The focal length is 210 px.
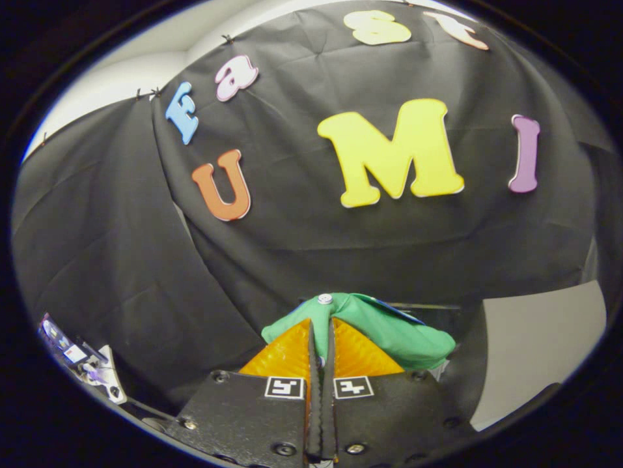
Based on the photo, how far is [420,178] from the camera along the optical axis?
485mm

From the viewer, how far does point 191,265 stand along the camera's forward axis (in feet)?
2.800

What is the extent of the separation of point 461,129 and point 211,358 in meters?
1.542

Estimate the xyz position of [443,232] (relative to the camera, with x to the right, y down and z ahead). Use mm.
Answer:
(397, -7, 546)

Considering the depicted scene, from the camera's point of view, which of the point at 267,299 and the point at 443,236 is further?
the point at 267,299

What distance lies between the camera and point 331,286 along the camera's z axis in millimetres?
825

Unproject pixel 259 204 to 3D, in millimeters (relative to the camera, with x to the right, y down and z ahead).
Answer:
(-185, -117, 721)

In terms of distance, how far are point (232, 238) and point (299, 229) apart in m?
0.332

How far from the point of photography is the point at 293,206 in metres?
0.676

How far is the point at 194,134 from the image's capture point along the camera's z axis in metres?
0.655

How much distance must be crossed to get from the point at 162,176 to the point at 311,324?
100.2 centimetres

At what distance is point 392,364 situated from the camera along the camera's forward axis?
0.077 m

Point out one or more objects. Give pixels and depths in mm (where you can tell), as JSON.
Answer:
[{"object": "small metal snap button", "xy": [325, 299]}, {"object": "pale flat panel", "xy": [539, 337]}, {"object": "black cloth wall", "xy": [305, 247], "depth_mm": 748}, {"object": "green garment", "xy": [403, 337]}]

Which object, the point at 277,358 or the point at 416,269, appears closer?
the point at 277,358

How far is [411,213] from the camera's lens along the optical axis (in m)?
0.553

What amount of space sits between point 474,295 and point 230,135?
114.7cm

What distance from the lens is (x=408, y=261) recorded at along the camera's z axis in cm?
63.9

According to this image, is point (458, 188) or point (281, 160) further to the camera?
point (281, 160)
